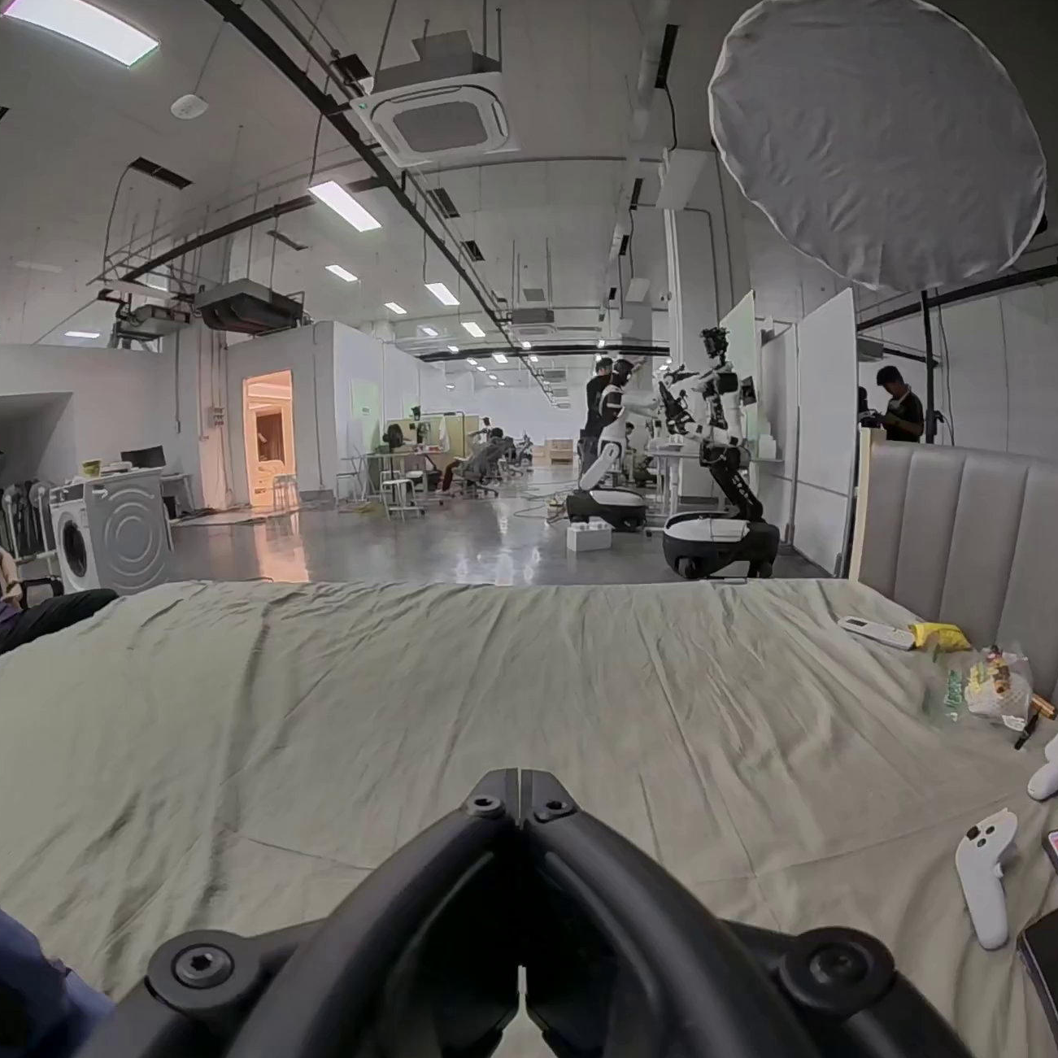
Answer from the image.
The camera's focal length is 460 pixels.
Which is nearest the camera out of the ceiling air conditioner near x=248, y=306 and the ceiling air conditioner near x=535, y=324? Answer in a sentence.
Of the ceiling air conditioner near x=248, y=306 and the ceiling air conditioner near x=535, y=324, the lower depth value goes to the ceiling air conditioner near x=248, y=306.
